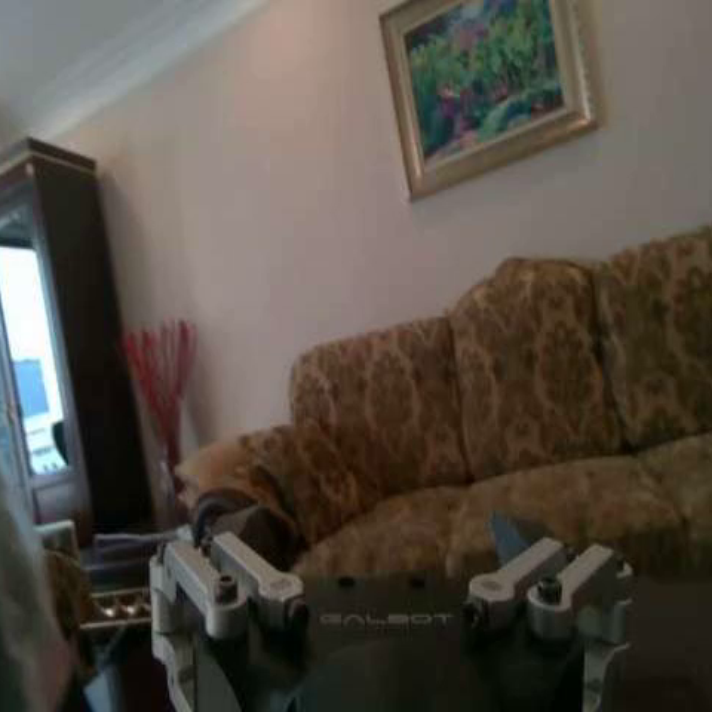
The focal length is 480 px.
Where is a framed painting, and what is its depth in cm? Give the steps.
Pixel: (491, 82)
Edge pixels: (394, 102), (587, 69)
Span in the image = sqrt((587 - 394)^2 + (102 - 69)^2) = 196 px
Physical span ≈ 78.9 cm
Distance = focal length * physical span / span in the image = 480 * 78.9 / 196 = 193.2 cm
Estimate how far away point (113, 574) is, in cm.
186.7
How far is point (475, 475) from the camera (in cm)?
177.9
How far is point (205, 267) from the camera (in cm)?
261.7
